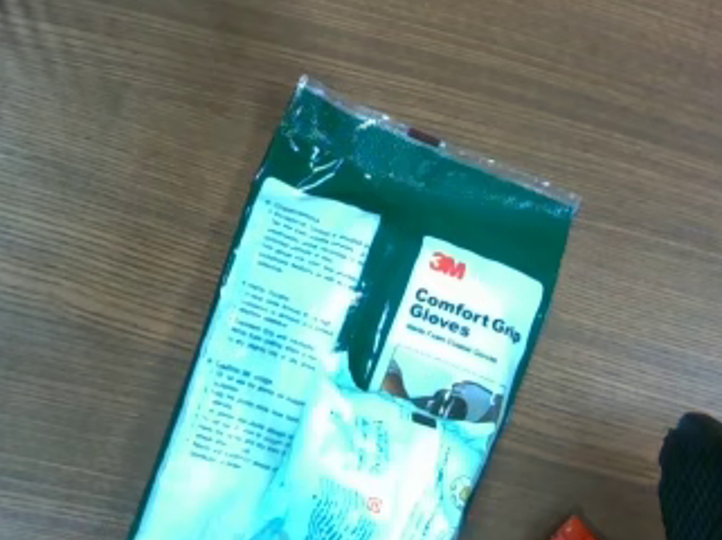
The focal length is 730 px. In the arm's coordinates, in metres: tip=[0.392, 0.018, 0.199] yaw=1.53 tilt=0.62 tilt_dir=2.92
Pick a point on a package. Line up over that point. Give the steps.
Package: at (387, 277)
Where the gripper would land: (218, 359)
Error right in the picture ≈ 0.068 m
Error up in the picture ≈ 0.034 m
Picture right, in the arm's axes = (cos(yaw), sin(yaw)) = (cos(1.53), sin(1.53)) = (0.041, 0.999)
Picture up, in the arm's axes = (-sin(yaw), cos(yaw)) = (-0.999, 0.041)
Move = error right × picture right + error up × picture up = 0.068 × (0.041, 0.999) + 0.034 × (-0.999, 0.041) = (-0.031, 0.069) m
Target = tip + move = (0.392, 0.018) + (-0.031, 0.069) = (0.361, 0.087) m
Distance to move = √((-0.031)² + 0.069²) = 0.076 m
Lined up to begin with (within 0.02 m)? 0.076 ≥ 0.02, so no
